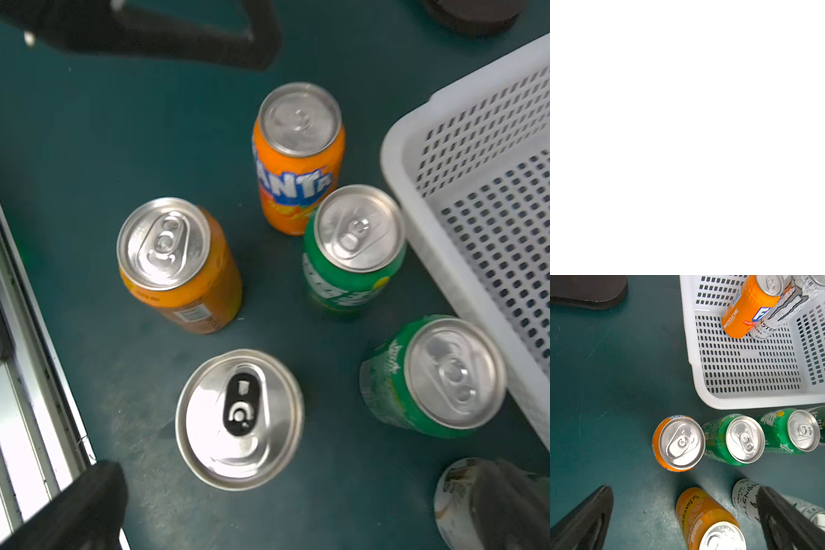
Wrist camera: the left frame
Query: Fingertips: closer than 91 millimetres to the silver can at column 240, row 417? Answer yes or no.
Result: yes
